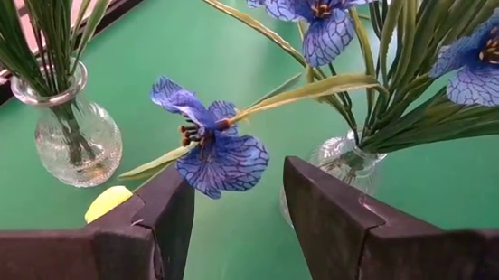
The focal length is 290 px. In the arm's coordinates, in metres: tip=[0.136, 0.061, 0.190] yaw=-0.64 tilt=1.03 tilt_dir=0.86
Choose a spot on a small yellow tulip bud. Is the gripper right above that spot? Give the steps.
Small yellow tulip bud: at (116, 194)
Where the gripper would land: (200, 277)
Offset right in the picture ≈ -0.081 m
Offset up in the picture ≈ 0.060 m
Picture right, in the arm's axes = (cos(yaw), sin(yaw)) = (cos(-0.64), sin(-0.64)) = (0.802, -0.597)
Picture up, in the arm's axes = (-sin(yaw), cos(yaw)) = (0.597, 0.802)
Move = offset right × picture right + offset up × picture up = -0.081 × (0.802, -0.597) + 0.060 × (0.597, 0.802) = (-0.029, 0.096) m
Goal = tip + move = (0.136, 0.061) + (-0.029, 0.096) = (0.107, 0.157) m
Distance to move = √((-0.029)² + 0.096²) = 0.100 m
Lined up (within 0.02 m)? 0.100 ≥ 0.02, so no
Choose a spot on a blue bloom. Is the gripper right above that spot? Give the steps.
Blue bloom: at (224, 163)
Where the gripper would land: (200, 277)
Offset right in the picture ≈ -0.009 m, ignoring height (the point only appears right of the landing spot because of the viewpoint)
Offset up in the picture ≈ -0.011 m, ignoring height (the point only appears above the landing spot because of the viewpoint)
Picture right, in the arm's axes = (cos(yaw), sin(yaw)) = (cos(-0.64), sin(-0.64)) = (0.802, -0.597)
Picture up, in the arm's axes = (-sin(yaw), cos(yaw)) = (0.597, 0.802)
Move = offset right × picture right + offset up × picture up = -0.009 × (0.802, -0.597) + (-0.011) × (0.597, 0.802) = (-0.014, -0.003) m
Goal = tip + move = (0.136, 0.061) + (-0.014, -0.003) = (0.122, 0.058) m
Distance to move = √((-0.014)² + (-0.003)²) = 0.014 m
Lined up (within 0.02 m)? 0.014 < 0.02, so yes
